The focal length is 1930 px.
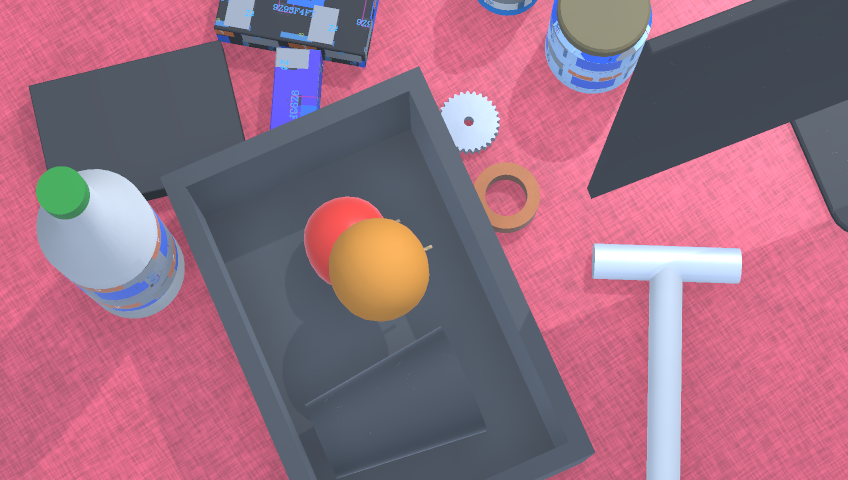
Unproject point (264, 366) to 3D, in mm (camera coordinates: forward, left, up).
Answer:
(1372, 113, -90)

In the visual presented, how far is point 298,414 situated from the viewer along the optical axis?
144.8cm

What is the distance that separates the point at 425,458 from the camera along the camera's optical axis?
144.2cm

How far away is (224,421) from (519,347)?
0.775 feet

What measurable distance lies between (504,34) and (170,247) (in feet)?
1.04

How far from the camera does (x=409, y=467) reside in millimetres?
1441

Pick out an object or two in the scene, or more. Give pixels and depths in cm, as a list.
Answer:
- hammer (665, 328): 143.6 cm

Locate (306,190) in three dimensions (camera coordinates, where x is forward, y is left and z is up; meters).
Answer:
(1.478, 0.090, 0.038)

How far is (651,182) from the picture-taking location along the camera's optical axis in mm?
1482

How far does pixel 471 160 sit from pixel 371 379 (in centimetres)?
20.4

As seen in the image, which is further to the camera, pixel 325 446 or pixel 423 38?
pixel 423 38

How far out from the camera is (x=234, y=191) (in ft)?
4.71

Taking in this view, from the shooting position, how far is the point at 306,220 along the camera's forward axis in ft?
4.84

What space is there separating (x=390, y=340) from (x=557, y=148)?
19.7 cm

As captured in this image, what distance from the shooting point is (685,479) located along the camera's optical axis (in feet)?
4.73

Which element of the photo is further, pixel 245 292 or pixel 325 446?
pixel 245 292

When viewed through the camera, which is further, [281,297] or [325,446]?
[281,297]

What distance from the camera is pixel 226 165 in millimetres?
1362
